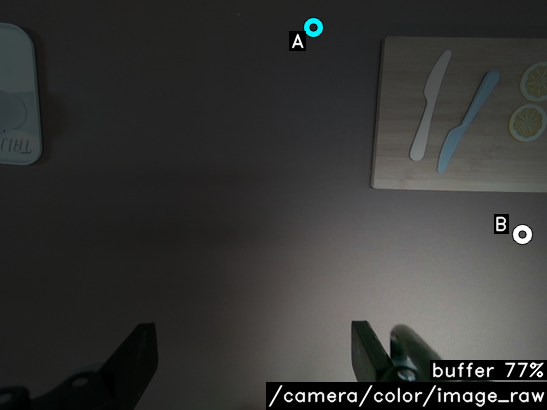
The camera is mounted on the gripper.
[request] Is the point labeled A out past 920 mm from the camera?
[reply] no
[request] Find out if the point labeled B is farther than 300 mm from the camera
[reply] yes
